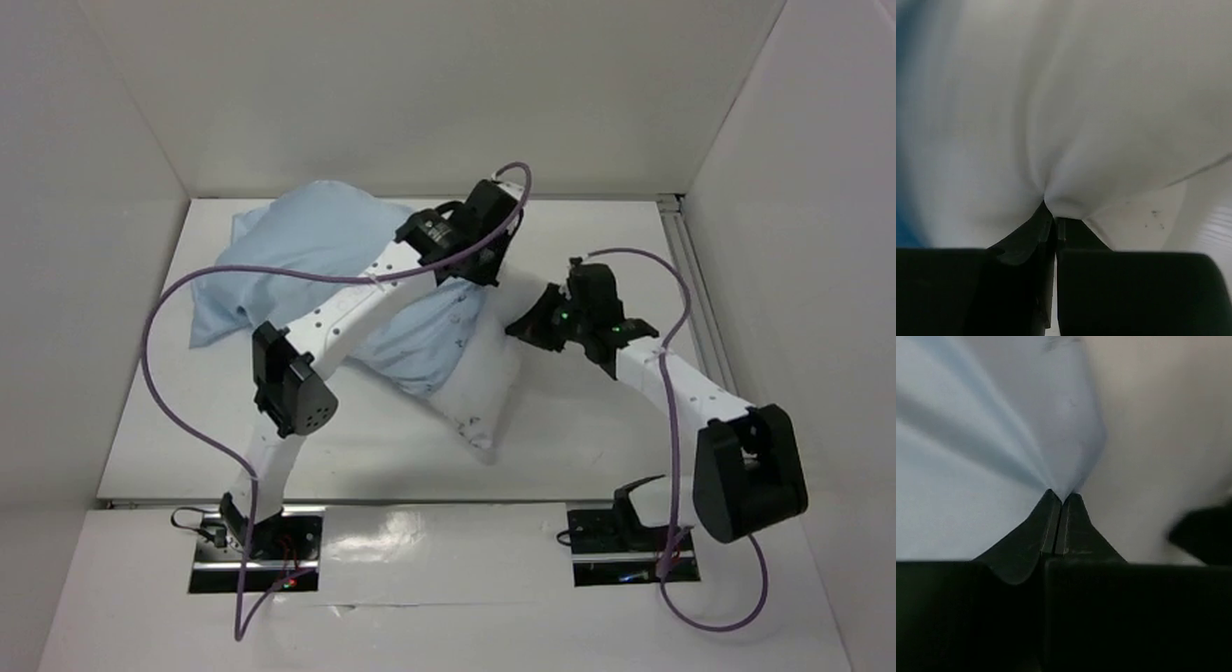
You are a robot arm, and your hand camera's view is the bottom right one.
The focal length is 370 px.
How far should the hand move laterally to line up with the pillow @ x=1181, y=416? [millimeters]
right 83 millimeters
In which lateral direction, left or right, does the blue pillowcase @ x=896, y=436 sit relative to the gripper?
left
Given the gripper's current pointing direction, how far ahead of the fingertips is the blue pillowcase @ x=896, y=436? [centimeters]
approximately 8.9 centimeters
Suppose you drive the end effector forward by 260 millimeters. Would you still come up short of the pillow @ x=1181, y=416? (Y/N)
N
